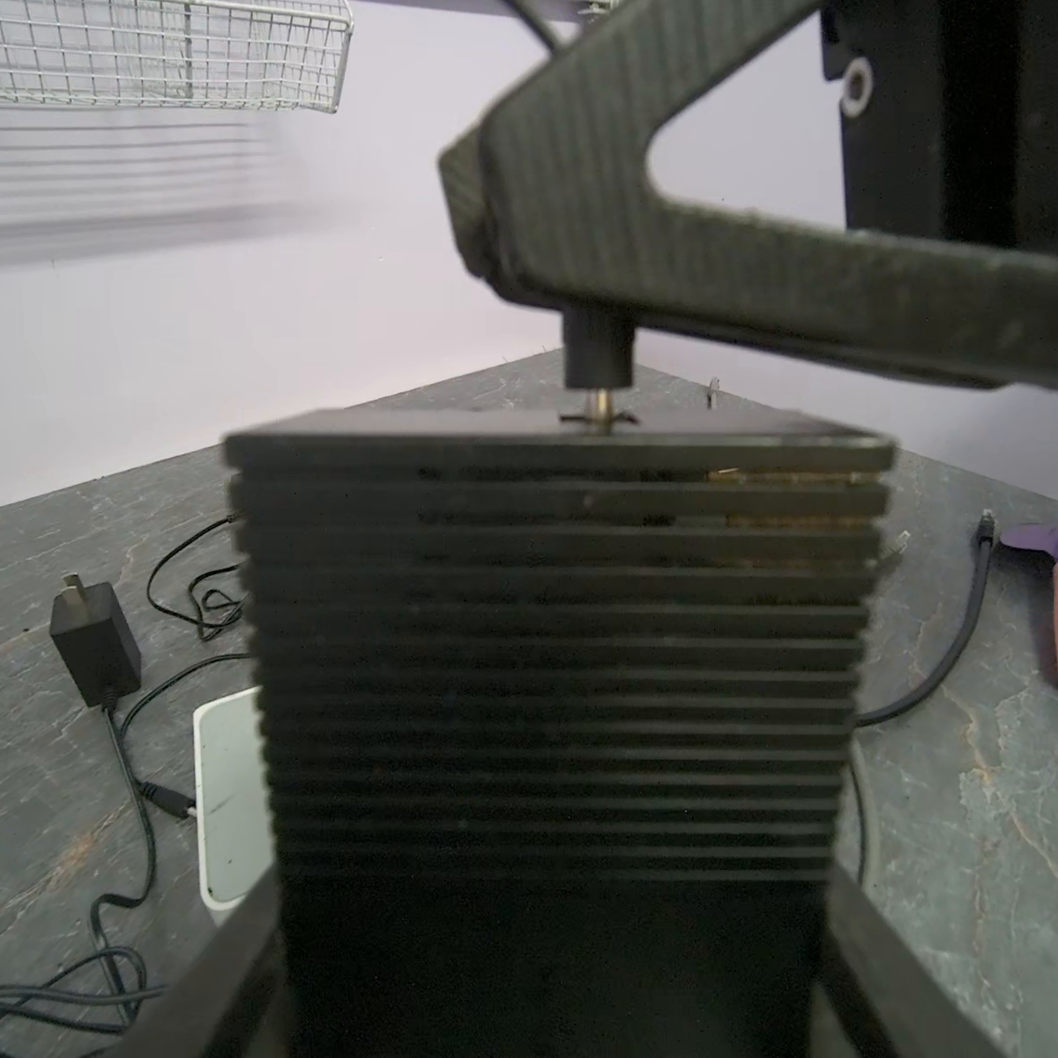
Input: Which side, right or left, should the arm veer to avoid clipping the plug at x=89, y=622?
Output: Right.
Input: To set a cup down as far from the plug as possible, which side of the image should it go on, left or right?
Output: Right.
